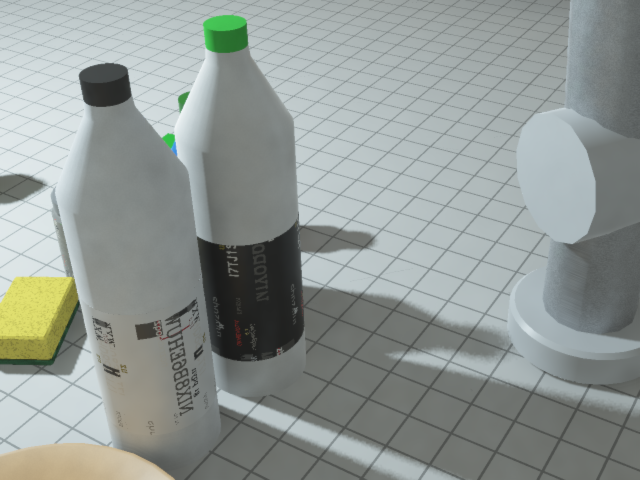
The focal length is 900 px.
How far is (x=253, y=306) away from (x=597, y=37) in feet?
1.059

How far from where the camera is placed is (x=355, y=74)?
1296 mm

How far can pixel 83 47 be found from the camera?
4.629ft

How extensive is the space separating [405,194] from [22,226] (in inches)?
16.75

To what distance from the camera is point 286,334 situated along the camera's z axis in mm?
737

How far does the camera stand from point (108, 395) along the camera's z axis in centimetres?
66.6

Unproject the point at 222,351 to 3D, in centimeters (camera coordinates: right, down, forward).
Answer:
(-8.0, 9.1, 73.9)

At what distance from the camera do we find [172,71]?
1.324m

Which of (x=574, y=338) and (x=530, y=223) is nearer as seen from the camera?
(x=574, y=338)

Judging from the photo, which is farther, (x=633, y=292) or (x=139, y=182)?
(x=633, y=292)

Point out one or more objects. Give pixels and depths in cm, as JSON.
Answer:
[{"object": "sponge", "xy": [36, 319], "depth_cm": 80.2}]

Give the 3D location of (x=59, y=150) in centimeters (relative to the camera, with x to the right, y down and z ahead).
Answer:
(-32.7, -11.2, 113.3)

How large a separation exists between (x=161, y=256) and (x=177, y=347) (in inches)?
3.12

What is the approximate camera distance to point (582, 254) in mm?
724

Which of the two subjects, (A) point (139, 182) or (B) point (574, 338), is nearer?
(A) point (139, 182)

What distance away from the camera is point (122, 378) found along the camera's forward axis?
0.644 meters

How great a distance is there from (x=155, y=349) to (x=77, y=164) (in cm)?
14.3

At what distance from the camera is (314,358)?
2.617 feet
